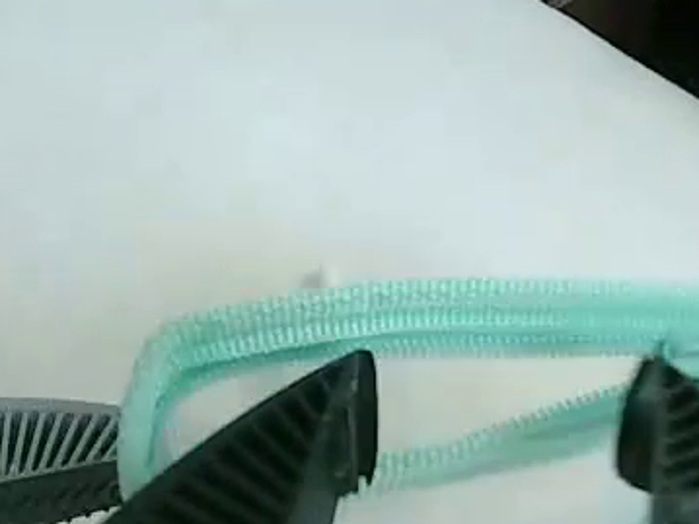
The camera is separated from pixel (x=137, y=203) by 40.0 cm.
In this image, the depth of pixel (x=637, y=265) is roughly 40.0 cm.
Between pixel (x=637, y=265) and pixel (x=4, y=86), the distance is 31.1 cm.
